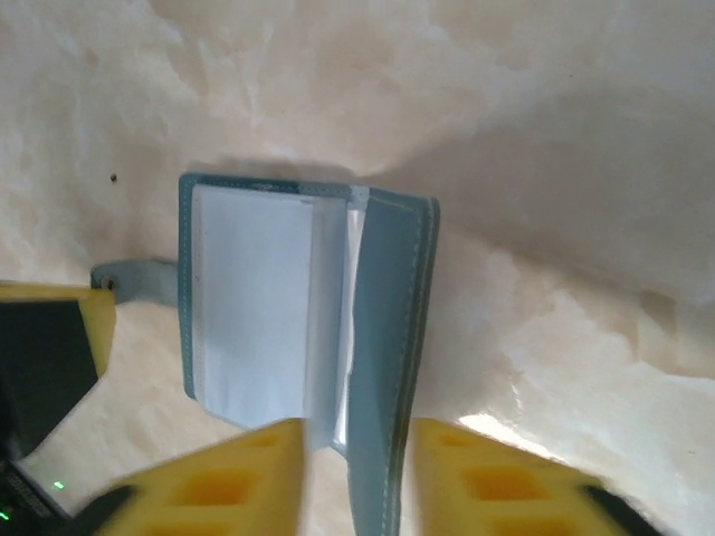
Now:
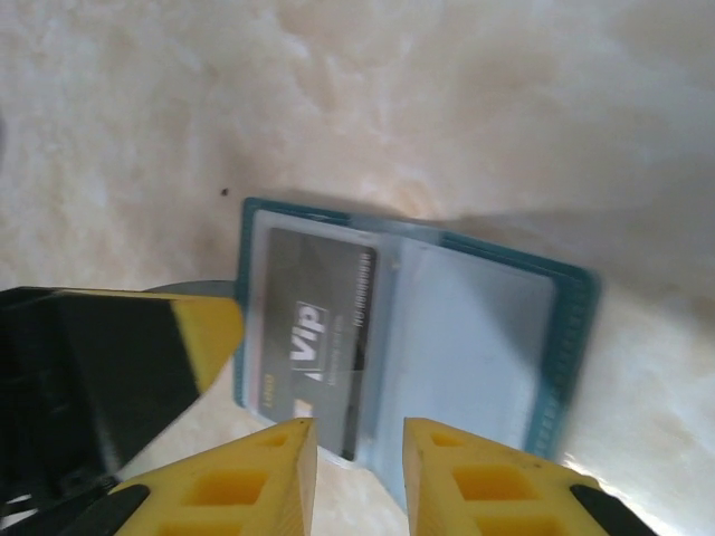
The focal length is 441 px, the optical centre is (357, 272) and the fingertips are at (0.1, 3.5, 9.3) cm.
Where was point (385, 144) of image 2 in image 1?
[256, 125]
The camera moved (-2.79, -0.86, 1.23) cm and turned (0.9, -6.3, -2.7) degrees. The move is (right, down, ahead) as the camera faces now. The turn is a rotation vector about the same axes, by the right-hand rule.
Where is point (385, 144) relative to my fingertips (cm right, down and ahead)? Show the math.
Match in image 1: (256, 125)
Lens distortion: small
Without the rotation = (256, 125) rotated by (-0.9, 6.3, 2.7) degrees = (313, 132)
Parallax in x = 313 − 385 = -72 px
Pixels from centre = 313 − 357 = -44 px
Depth = (focal length × move right − pixels from centre × move ahead) ÷ parallax = (441 × (-2.79) − (-44) × 1.23) ÷ (-72) = (-1230.39 − (-54.12)) ÷ (-72) = -1176.27 ÷ (-72) = 16.3 cm
Right of the camera = (x − centre x) × depth ÷ focal length = (385 − 357) × 16.3 ÷ 441 = 1.0 cm
Down from the camera = (y − centre y) × depth ÷ focal length = (144 − 272) × 16.3 ÷ 441 = -4.7 cm
From the fingertips = (right, down, depth) − fingertips = (1.0, -4.7, 16.3) − (0.1, 3.5, 9.3) = (0.9, -8.2, 7.0) cm
Between the fingers? no
